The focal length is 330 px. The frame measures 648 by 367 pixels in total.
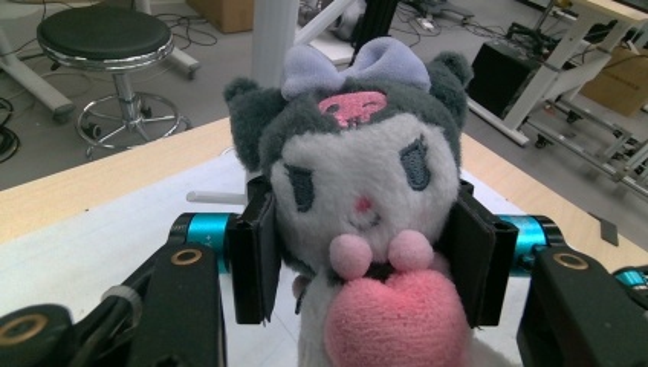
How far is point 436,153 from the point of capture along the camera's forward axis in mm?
73

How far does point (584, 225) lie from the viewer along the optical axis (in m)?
0.45

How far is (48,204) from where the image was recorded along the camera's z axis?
0.31 m

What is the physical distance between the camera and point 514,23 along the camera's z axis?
3425 millimetres

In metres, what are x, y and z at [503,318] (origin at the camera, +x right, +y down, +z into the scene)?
(0.169, 0.127, 0.307)

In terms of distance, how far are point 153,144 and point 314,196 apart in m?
0.38

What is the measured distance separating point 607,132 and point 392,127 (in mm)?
2779

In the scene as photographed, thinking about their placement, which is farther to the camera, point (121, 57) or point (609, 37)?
point (609, 37)

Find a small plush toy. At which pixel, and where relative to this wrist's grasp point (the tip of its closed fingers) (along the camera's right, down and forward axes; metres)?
(359, 207), offset (-0.003, -0.001, -0.040)

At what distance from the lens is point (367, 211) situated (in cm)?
7.2

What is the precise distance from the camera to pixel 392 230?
0.07 meters

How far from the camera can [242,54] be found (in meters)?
1.88

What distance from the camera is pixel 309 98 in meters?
0.09

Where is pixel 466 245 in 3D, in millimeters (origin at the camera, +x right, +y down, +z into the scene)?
(32, 14, 74)

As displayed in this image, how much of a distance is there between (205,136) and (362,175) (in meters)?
0.39

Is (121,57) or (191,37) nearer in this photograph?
(121,57)

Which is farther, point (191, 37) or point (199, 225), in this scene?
point (191, 37)

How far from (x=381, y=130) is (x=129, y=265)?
27.3cm
